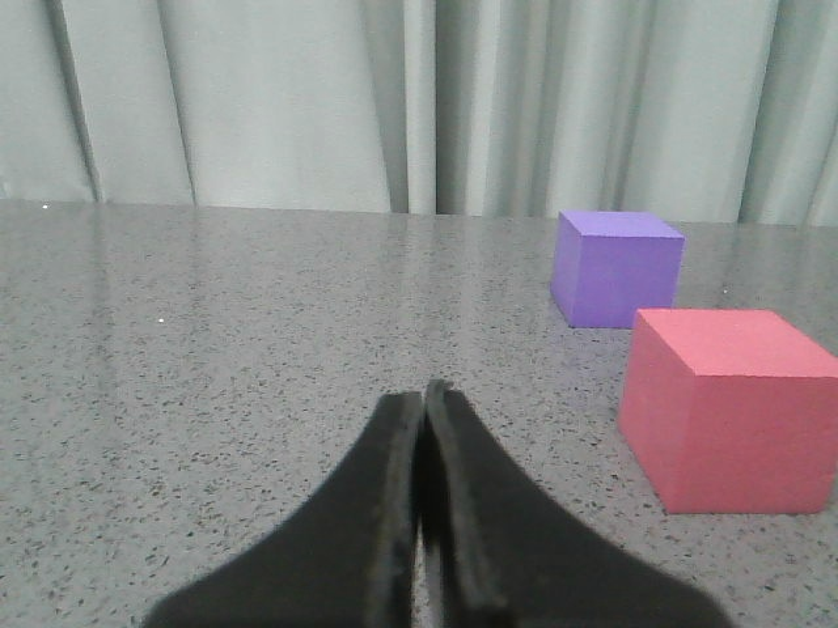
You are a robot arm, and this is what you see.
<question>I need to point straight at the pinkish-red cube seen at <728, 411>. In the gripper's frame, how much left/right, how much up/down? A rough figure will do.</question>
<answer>11 cm to the right, 5 cm down</answer>
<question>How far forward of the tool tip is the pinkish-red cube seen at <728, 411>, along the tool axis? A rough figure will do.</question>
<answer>around 10 cm</answer>
